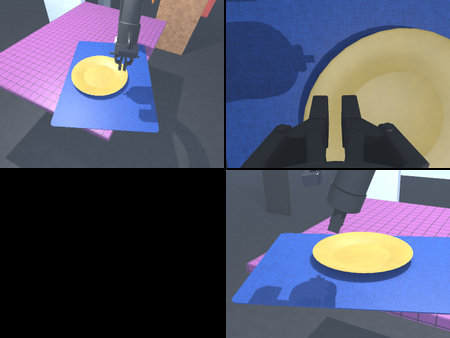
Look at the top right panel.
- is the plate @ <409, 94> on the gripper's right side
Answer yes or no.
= Yes.
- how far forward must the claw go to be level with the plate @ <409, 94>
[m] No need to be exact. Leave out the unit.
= 0.10
